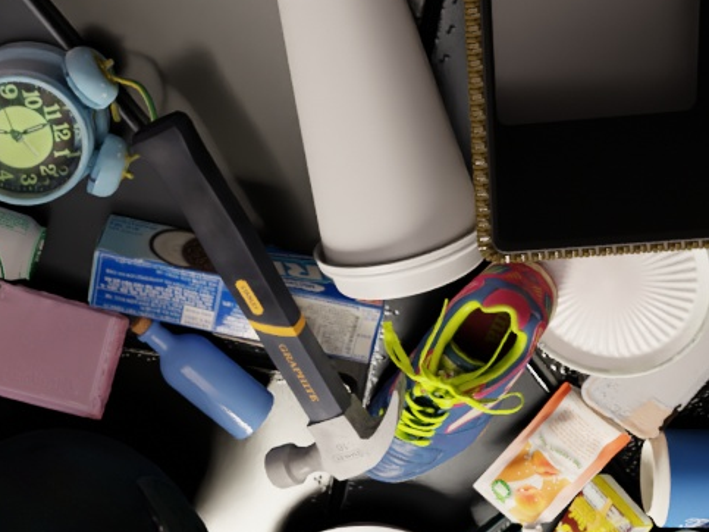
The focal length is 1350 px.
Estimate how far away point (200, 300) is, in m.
1.02
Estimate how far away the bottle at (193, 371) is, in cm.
109.7
